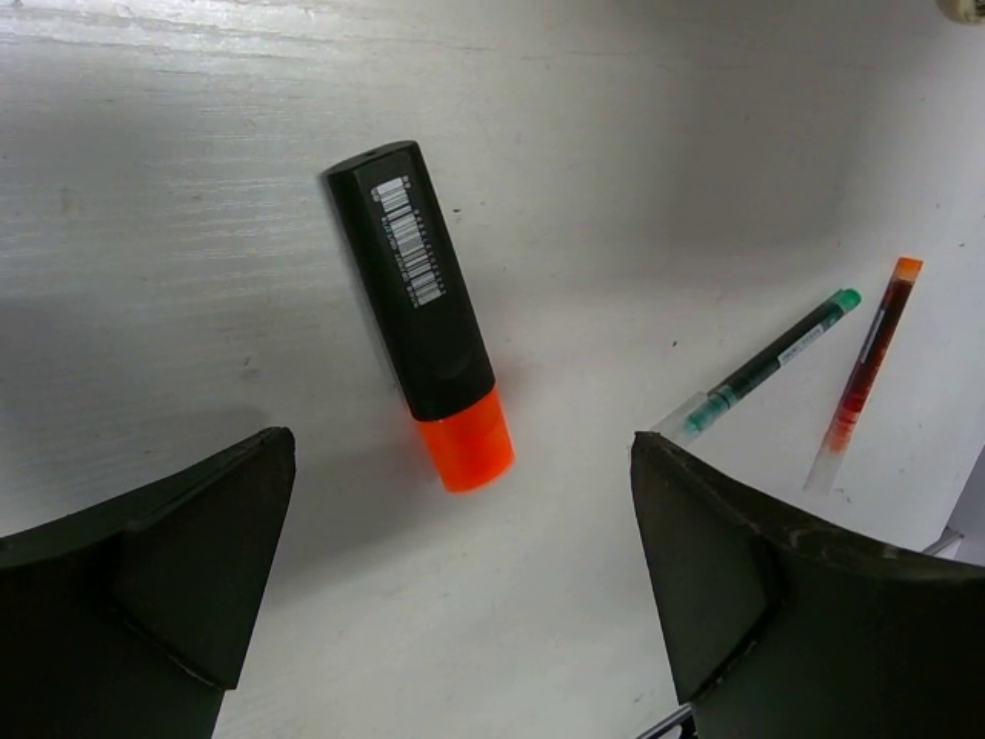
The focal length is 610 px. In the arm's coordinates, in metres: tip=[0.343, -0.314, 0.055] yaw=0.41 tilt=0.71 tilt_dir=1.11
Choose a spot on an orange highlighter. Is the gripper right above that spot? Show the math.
Orange highlighter: pixel (419, 316)
Spot straight below the gripper: (407, 397)
Offset right in the image ≈ 0.004 m
Offset up in the image ≈ 0.026 m
Image right, in the arm's axes = (cos(yaw), sin(yaw)) = (cos(0.41), sin(0.41)) = (0.917, 0.399)
Image up, in the arm's axes = (-sin(yaw), cos(yaw)) = (-0.399, 0.917)
Move = offset right × image right + offset up × image up = 0.004 × (0.917, 0.399) + 0.026 × (-0.399, 0.917) = (-0.007, 0.025) m
Target = tip + move = (0.343, -0.314) + (-0.007, 0.025) = (0.336, -0.289) m
Distance to move = √((-0.007)² + 0.025²) = 0.026 m
Lined up (within 0.02 m)? 0.026 ≥ 0.02, so no
